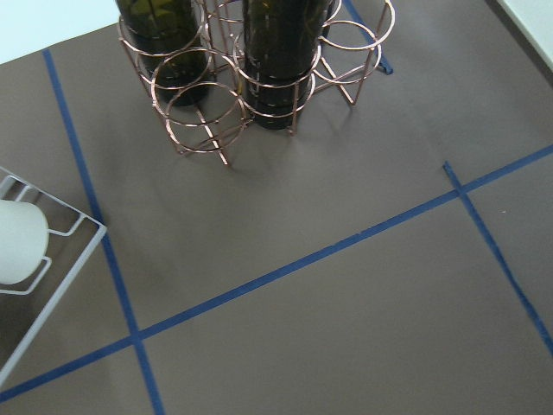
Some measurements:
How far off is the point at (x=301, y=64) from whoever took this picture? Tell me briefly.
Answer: Roughly 15.1 in.
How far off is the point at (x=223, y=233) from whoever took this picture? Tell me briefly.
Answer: Roughly 18.1 in.
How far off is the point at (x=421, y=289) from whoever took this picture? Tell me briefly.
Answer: Roughly 17.5 in.
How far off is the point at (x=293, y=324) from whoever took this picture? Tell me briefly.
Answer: Roughly 17.0 in.
